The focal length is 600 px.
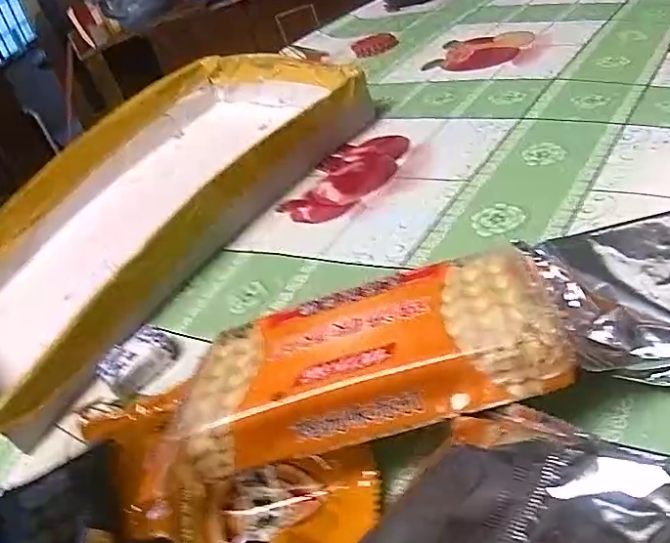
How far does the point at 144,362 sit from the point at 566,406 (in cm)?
17.7

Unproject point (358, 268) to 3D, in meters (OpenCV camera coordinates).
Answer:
(0.010, -0.001, 0.262)

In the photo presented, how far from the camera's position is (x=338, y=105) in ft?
1.157

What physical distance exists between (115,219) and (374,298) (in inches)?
11.34

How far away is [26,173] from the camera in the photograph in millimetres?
3410

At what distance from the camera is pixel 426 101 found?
383 mm

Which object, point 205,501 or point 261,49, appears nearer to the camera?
point 205,501

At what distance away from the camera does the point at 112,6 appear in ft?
5.496

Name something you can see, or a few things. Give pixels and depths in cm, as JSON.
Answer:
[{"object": "orange cracker pack", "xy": [370, 371], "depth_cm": 14.7}]

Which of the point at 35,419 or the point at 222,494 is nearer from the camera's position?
the point at 222,494

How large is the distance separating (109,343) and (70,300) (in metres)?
0.087

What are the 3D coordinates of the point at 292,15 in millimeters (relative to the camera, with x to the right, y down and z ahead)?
(-140, -671, 1483)

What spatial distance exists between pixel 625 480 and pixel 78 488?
165 millimetres

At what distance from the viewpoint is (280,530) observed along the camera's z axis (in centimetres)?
16.0

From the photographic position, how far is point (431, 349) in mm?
147

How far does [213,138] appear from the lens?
442 mm

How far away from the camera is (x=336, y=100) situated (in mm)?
350

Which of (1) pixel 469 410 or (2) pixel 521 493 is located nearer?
(2) pixel 521 493
